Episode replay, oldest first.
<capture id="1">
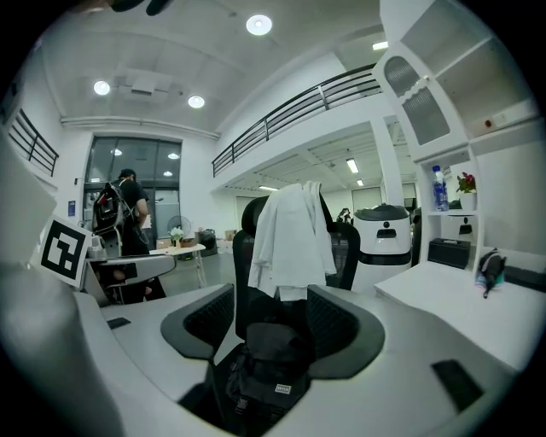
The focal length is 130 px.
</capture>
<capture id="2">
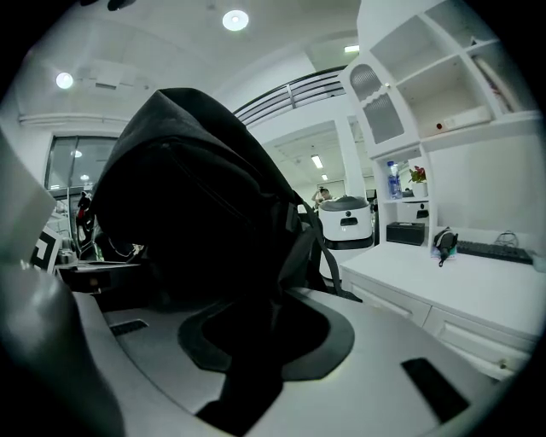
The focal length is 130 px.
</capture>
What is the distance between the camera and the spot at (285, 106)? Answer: 7 feet
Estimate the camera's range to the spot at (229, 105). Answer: 9 feet
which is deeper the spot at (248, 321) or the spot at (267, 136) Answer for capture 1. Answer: the spot at (267, 136)
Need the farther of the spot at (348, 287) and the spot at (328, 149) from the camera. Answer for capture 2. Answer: the spot at (328, 149)
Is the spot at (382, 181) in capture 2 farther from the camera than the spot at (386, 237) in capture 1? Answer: nope
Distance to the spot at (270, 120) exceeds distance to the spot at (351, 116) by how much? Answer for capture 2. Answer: 2 feet
